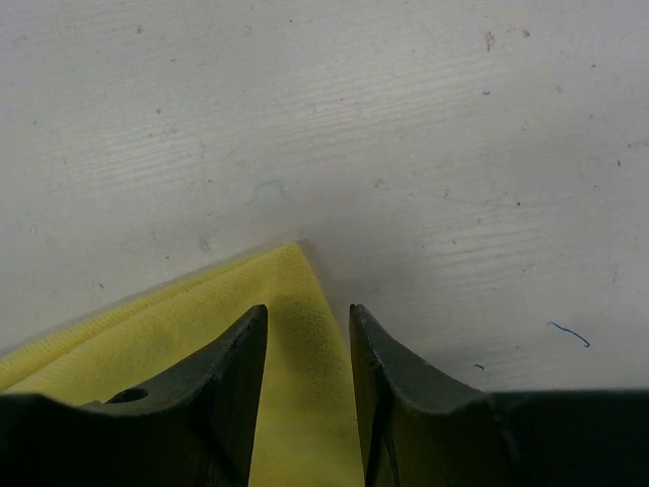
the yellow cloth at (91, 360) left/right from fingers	left by 9 centimeters
